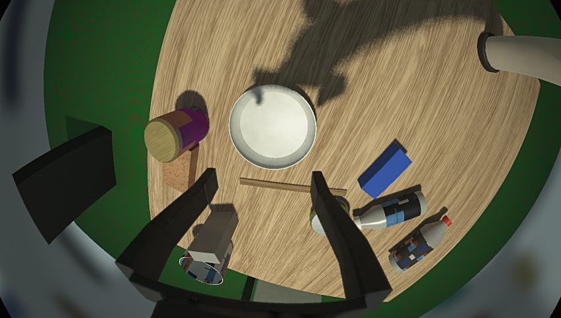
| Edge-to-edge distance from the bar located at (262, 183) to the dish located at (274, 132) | 1.8in |
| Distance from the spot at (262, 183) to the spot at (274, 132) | 4.4in |
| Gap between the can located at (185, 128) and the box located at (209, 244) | 7.0in |
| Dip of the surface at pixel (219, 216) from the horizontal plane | 90° |
